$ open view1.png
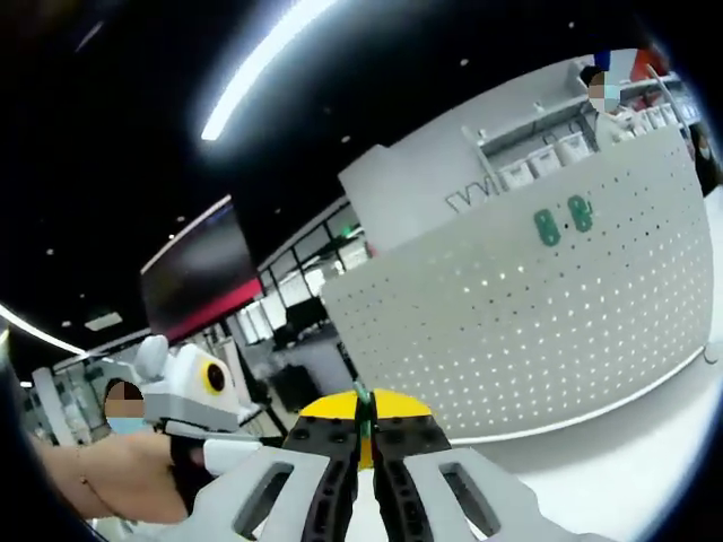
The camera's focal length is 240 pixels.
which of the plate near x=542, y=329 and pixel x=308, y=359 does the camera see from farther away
pixel x=308, y=359
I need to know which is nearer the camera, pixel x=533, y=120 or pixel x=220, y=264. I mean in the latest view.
pixel x=220, y=264
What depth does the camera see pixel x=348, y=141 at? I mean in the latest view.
about 8.7 feet
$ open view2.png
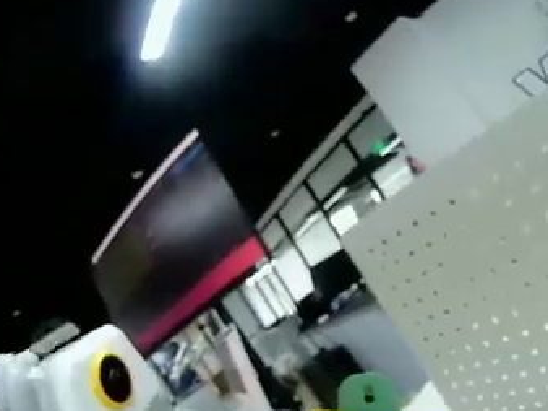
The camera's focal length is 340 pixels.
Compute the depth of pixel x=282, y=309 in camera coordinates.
about 19.4 feet
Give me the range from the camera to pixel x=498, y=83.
about 7.3 feet
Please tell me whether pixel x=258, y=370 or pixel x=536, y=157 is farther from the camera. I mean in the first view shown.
pixel x=258, y=370
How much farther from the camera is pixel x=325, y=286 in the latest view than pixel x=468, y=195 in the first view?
1.5 feet
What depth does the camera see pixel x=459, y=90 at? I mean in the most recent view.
about 7.7 feet
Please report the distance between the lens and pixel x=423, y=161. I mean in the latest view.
about 9.1 feet
